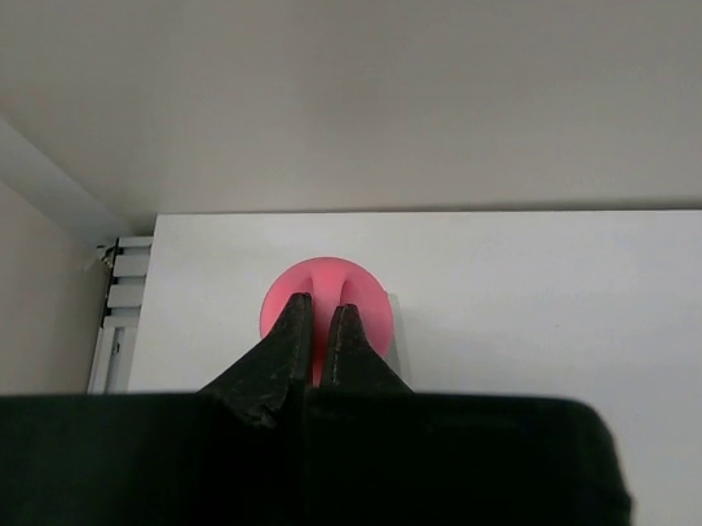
Q1. Which of these is closer to the viewer: the spot at (x=503, y=92) or the spot at (x=261, y=294)?
A1. spot at (x=503, y=92)

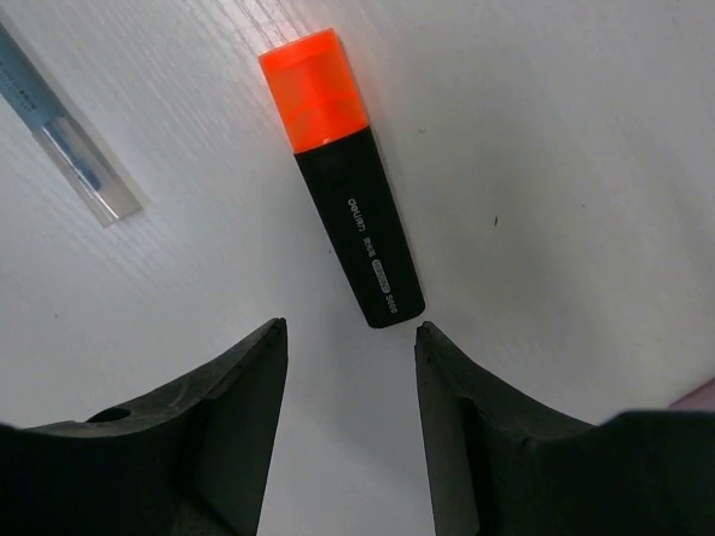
Q2. Which of these is closer to the viewer: the spot at (x=50, y=283) or the spot at (x=417, y=462)?
A2. spot at (x=50, y=283)

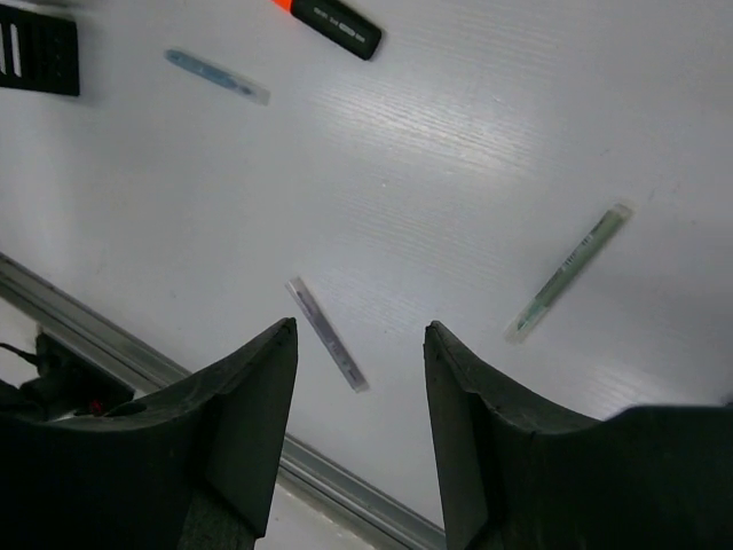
Q3. Which of these is closer to the viewer: the spot at (x=55, y=264) or the spot at (x=525, y=242)?
A3. spot at (x=525, y=242)

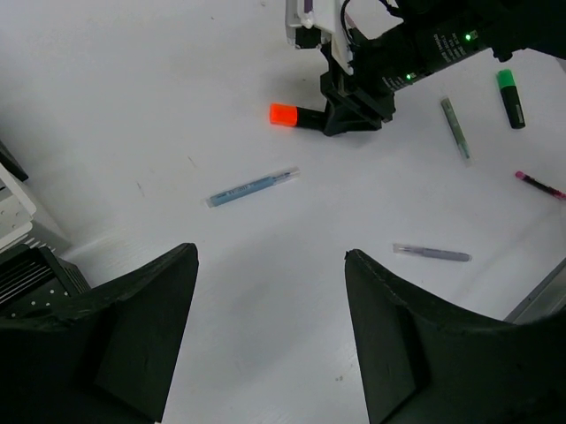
Q4. Which of these is closer to the viewer: the spot at (x=115, y=289) or the spot at (x=149, y=30)?
A4. spot at (x=115, y=289)

